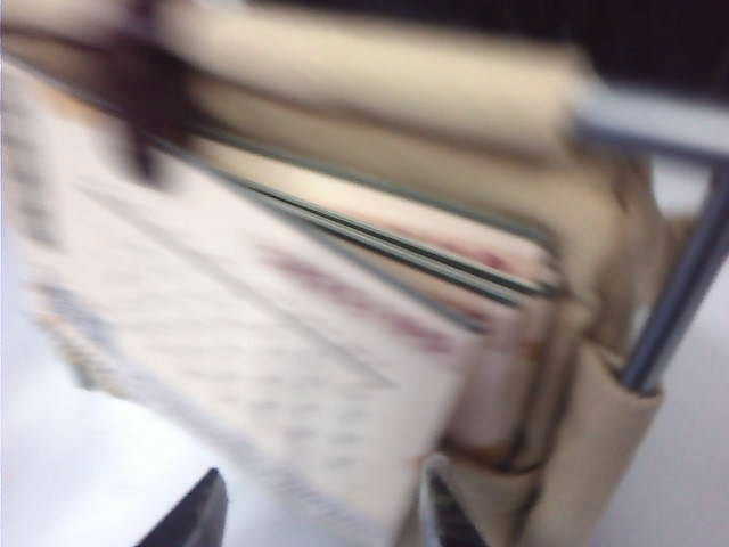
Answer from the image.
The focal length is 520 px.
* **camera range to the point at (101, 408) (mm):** 218
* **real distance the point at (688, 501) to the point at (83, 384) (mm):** 230
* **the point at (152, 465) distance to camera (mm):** 199
